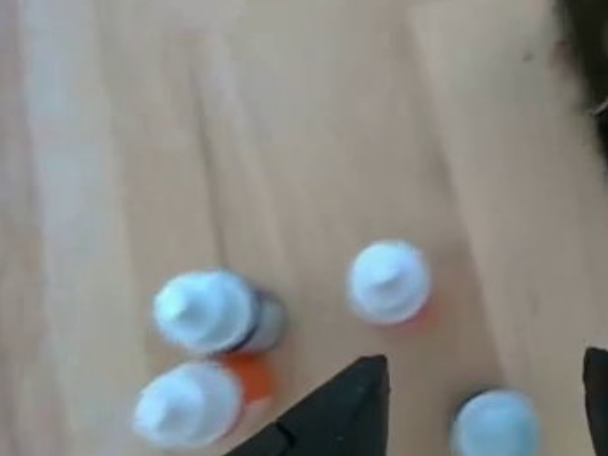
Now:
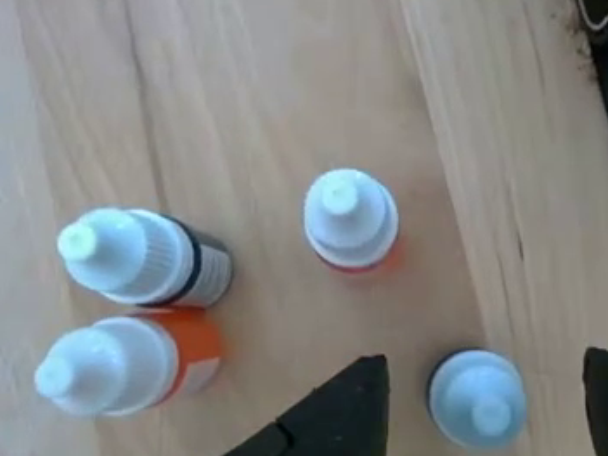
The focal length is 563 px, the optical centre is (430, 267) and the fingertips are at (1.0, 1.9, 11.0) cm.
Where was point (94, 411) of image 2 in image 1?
[176, 443]
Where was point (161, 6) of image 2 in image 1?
[227, 102]
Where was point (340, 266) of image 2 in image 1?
[378, 323]
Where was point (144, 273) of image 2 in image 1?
[219, 325]
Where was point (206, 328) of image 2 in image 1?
[262, 370]
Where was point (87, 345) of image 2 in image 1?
[175, 388]
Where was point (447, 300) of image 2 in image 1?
[470, 349]
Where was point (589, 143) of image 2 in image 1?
[597, 207]
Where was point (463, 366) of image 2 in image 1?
[483, 405]
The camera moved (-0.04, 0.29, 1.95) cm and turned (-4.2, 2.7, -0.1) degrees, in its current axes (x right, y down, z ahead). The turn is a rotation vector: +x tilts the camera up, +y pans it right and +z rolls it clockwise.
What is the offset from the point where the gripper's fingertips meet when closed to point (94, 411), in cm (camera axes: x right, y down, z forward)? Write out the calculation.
Match in image 1: (176, 443)
Lens distortion: small
Without the rotation = (176, 443) rotated by (4.2, -2.7, 0.1) degrees = (149, 402)
Parallax in x = 149 - 94 = 55 px
Pixels from centre = 149 - 430 = -281 px
Depth = (focal length * move right - pixels from centre * move ahead) / parallax = (563 * (-0.04) - (-281) * 1.95) / 55 = (-22.52 - (-547.95)) / 55 = 525.43 / 55 = 9.6 cm
Right of the camera = (x - centre x) * depth / focal length = (94 - 430) * 9.6 / 563 = -5.7 cm
Down from the camera = (y - centre y) * depth / focal length = (411 - 267) * 9.6 / 563 = 2.5 cm
From the fingertips = (right, down, depth) - fingertips = (-5.7, 2.5, 9.6) - (1.0, 1.9, 11.0) = (-6.7, 0.6, -1.4) cm
Between the fingers? no
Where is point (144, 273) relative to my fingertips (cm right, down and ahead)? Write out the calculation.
Match in image 1: (219, 325)
Lens distortion: small
Without the rotation = (219, 325) rotated by (4.2, -2.7, 0.1) degrees = (189, 284)
Parallax in x = 189 - 144 = 45 px
Pixels from centre = 189 - 430 = -241 px
Depth = (focal length * move right - pixels from centre * move ahead) / parallax = (563 * (-0.04) - (-241) * 1.95) / 45 = (-22.52 - (-469.95)) / 45 = 447.43 / 45 = 9.9 cm
Right of the camera = (x - centre x) * depth / focal length = (144 - 430) * 9.9 / 563 = -5.0 cm
Down from the camera = (y - centre y) * depth / focal length = (273 - 267) * 9.9 / 563 = 0.1 cm
From the fingertips = (right, down, depth) - fingertips = (-5.0, 0.1, 9.9) - (1.0, 1.9, 11.0) = (-6.0, -1.8, -1.1) cm
Between the fingers? no
